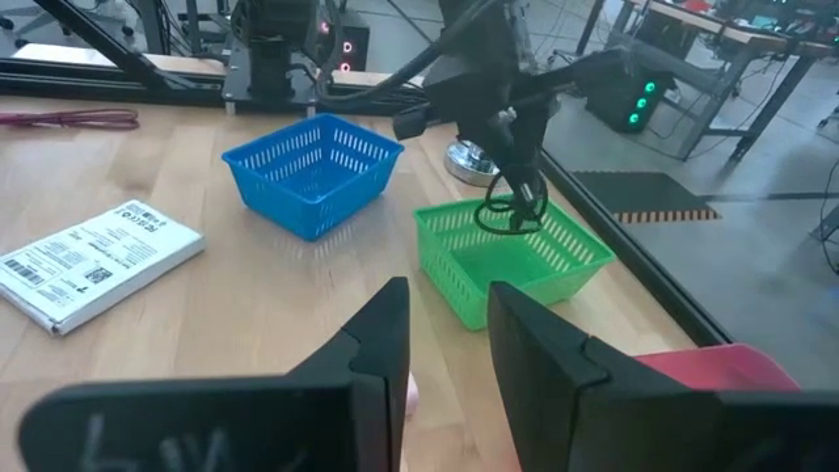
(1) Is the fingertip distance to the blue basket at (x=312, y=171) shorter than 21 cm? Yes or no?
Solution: no
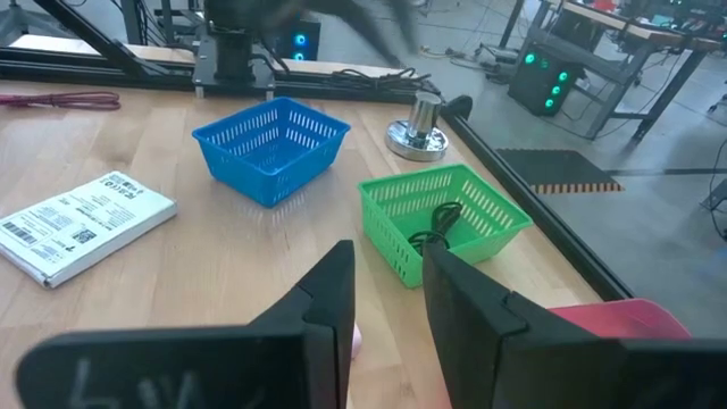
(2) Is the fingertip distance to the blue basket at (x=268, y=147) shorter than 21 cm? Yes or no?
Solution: no
